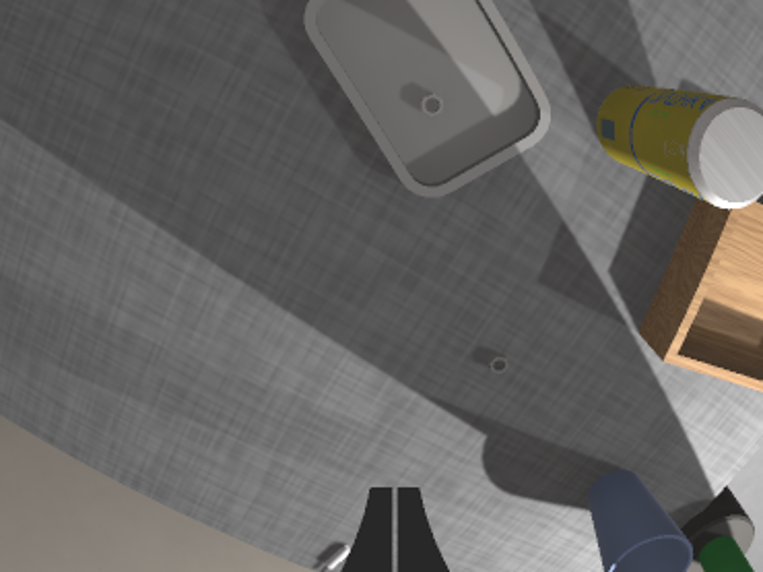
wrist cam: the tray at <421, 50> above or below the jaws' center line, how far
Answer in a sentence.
The gripper's vertical error to the tray at <421, 50>, expressed in its own frame, is 7.1 cm up.
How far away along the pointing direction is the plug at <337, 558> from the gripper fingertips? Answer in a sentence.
Measured along the approach axis, the fingertips are short of the plug at <337, 558> by 28.1 cm.
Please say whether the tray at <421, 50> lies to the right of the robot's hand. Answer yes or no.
yes
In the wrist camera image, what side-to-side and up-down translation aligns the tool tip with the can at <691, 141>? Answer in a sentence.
The lateral and vertical move bringing the gripper in line with the can at <691, 141> is 13.3 cm to the right and 3.9 cm up.
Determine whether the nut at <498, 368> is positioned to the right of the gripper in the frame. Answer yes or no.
yes
